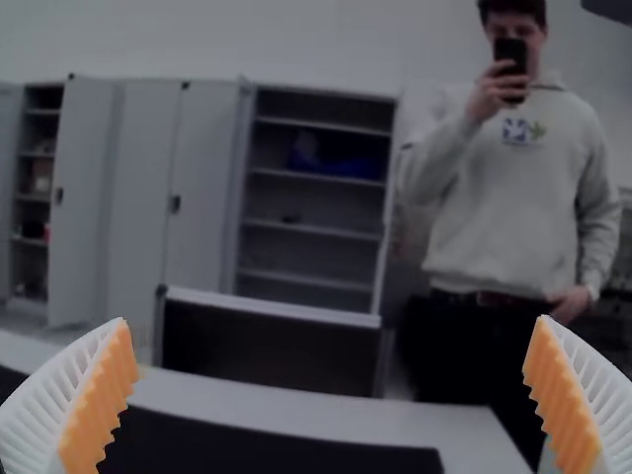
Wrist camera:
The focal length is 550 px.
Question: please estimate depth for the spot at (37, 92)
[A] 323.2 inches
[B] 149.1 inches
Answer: B

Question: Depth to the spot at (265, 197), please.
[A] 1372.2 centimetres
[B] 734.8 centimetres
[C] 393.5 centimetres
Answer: C

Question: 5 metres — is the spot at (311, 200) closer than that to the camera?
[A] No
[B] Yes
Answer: B

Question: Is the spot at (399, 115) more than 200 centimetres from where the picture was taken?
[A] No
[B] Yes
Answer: B

